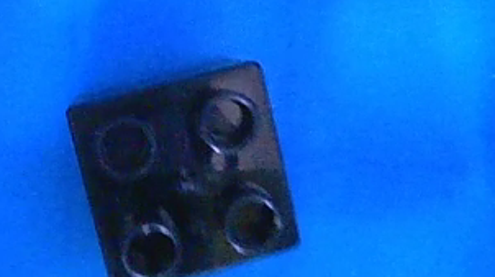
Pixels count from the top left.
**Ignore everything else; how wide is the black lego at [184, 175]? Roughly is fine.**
Best guess: 3cm.

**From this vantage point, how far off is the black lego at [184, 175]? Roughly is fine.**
Somewhere near 10cm.

